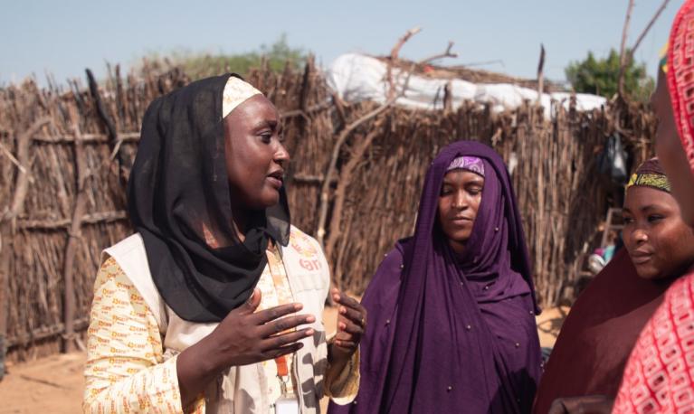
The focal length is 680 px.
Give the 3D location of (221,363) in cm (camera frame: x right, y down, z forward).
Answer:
(-32, 40, 175)

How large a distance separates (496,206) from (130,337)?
2.01 meters

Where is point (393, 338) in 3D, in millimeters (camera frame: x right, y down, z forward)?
(220, 627, 3229)

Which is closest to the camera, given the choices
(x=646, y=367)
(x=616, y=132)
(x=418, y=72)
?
(x=646, y=367)

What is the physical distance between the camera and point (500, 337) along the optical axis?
123 inches

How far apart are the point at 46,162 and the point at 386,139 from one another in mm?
4237

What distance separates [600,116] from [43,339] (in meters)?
6.81

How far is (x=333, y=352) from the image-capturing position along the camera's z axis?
2.26m

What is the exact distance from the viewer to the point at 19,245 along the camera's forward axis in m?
6.49

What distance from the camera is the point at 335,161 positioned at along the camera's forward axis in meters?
8.90

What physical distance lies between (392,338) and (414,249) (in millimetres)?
437

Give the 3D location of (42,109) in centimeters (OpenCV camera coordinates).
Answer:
(-295, -94, 657)

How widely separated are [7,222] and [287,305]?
538cm

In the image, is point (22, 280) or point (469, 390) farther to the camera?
point (22, 280)

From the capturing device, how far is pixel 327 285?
7.60 ft

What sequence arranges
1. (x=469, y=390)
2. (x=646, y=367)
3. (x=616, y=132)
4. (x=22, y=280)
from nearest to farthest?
(x=646, y=367) < (x=469, y=390) < (x=22, y=280) < (x=616, y=132)

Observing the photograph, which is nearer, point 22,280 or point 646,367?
point 646,367

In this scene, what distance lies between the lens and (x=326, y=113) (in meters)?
8.79

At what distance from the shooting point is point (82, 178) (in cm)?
686

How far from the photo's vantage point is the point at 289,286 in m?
2.17

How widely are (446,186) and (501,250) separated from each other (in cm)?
41

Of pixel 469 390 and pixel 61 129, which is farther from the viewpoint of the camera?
pixel 61 129

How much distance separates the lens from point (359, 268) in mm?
9453
